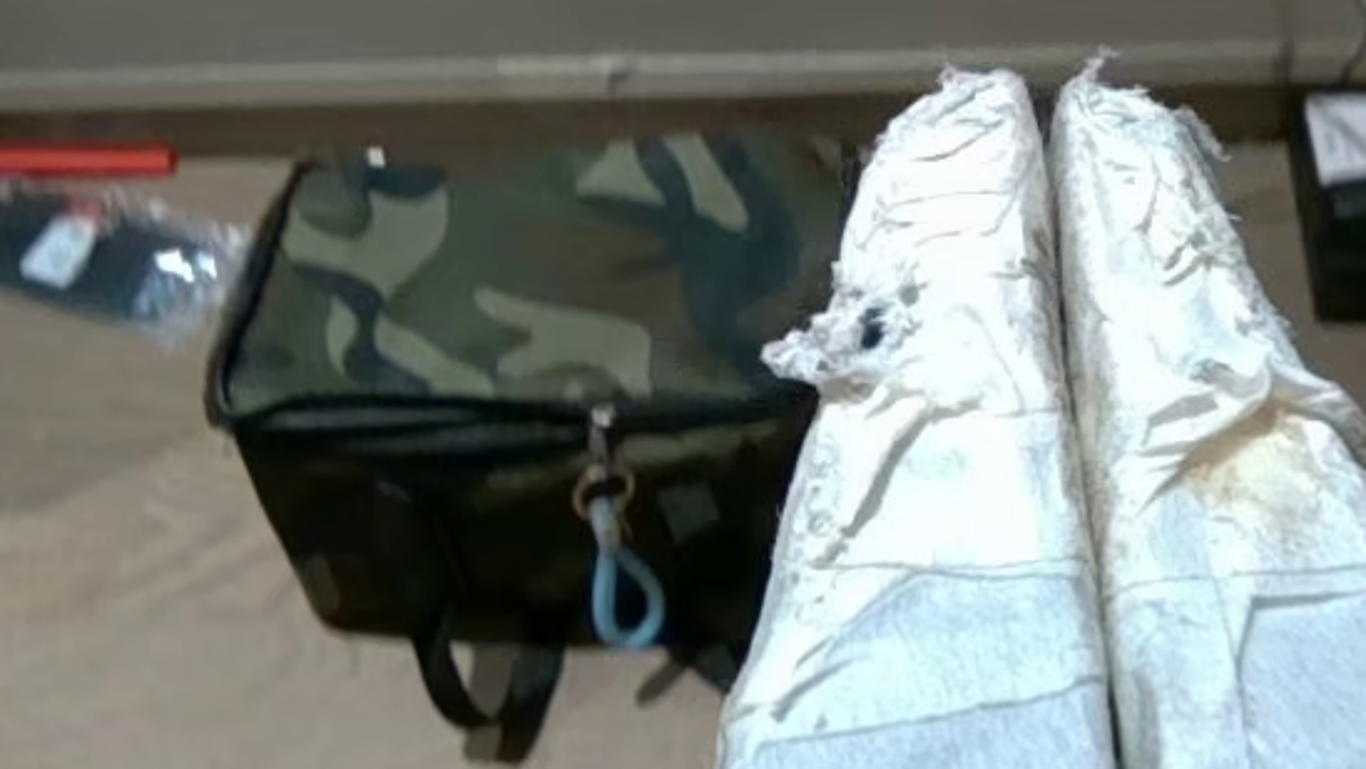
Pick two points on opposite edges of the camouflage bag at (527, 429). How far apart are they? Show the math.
Physical size ≈ 29.9 cm
Edges: (527, 158), (527, 725)
Size in pixels = 725 − 158 = 567 px
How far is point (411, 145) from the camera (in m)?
1.12
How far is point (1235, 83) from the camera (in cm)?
105.7
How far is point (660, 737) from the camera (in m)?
0.83
